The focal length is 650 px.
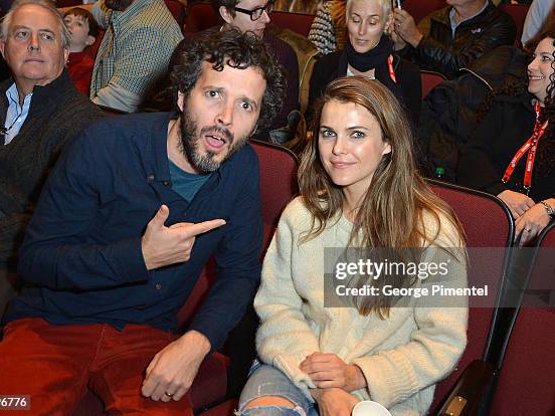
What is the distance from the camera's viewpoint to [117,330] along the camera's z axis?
1.74m

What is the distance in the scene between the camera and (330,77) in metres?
3.05

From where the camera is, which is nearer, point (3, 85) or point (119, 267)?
point (119, 267)

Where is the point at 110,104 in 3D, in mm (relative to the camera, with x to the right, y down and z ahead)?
(-731, -455, 2832)

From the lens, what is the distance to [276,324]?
67.4 inches

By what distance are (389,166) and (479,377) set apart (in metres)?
0.56

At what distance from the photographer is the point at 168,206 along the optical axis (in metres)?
1.69

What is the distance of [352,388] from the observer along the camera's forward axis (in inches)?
62.1

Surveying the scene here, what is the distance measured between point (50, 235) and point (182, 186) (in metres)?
0.36

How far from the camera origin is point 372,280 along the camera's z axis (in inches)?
66.5

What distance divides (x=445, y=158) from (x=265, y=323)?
128cm

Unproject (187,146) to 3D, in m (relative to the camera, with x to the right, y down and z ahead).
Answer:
(-0.23, -0.16, 1.68)

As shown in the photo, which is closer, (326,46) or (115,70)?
(115,70)

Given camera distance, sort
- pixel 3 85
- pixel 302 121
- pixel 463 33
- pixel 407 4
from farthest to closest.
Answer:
pixel 407 4
pixel 463 33
pixel 302 121
pixel 3 85

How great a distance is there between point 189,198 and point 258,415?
0.59 m

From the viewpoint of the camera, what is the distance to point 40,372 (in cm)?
159

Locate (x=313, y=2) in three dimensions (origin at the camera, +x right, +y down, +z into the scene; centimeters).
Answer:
(26, -148, 469)

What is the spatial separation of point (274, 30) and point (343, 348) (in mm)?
2230

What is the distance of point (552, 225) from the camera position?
62.7 inches

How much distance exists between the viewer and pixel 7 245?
1.97 metres

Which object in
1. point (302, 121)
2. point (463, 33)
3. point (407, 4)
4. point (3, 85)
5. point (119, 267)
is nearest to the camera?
point (119, 267)

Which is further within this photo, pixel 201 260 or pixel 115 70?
pixel 115 70

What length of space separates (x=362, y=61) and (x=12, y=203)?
165 cm
